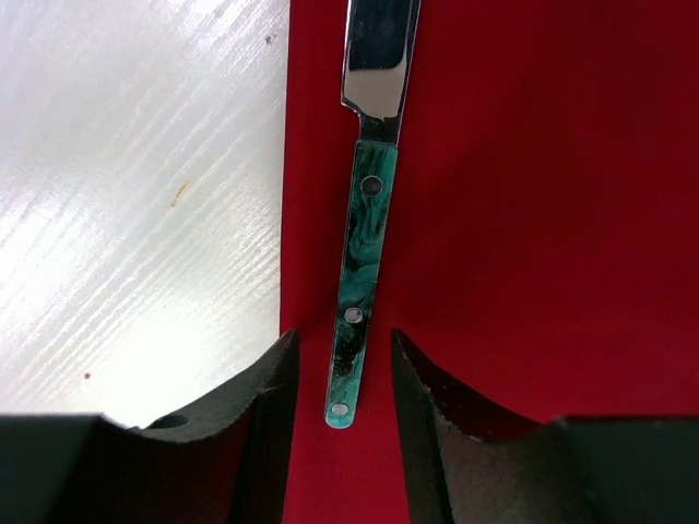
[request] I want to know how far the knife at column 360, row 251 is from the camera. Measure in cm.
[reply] Close to 13.9 cm.
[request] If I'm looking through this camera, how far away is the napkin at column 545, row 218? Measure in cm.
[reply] Roughly 13.7 cm from the viewpoint.
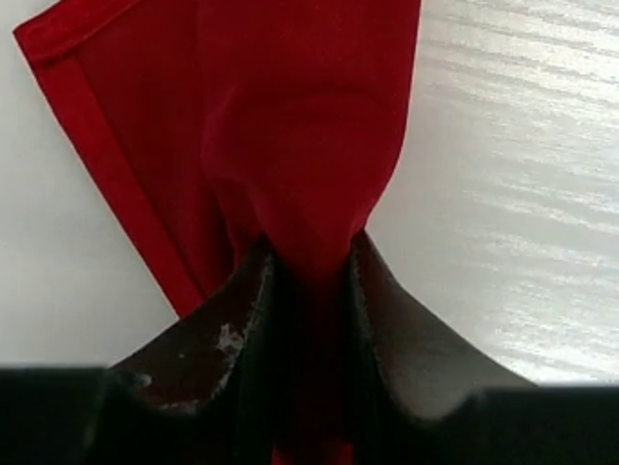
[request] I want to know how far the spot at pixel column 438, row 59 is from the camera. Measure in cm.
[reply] Close to 14.7 cm.
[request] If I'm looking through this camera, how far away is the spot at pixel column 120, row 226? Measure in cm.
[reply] Roughly 16.0 cm from the viewpoint.
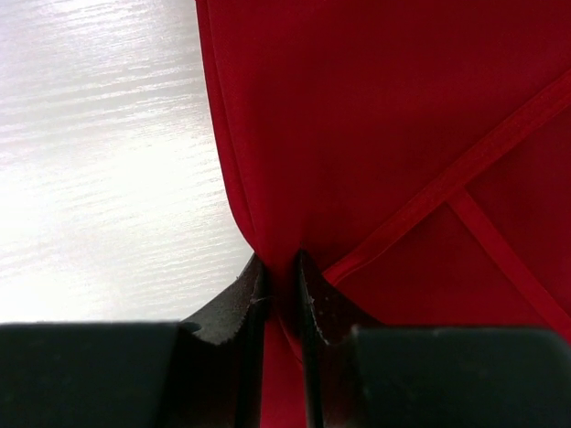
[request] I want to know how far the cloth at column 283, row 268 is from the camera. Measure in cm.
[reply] Close to 13.9 cm.
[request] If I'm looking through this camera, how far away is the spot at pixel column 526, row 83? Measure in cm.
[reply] Roughly 12.1 cm from the viewpoint.
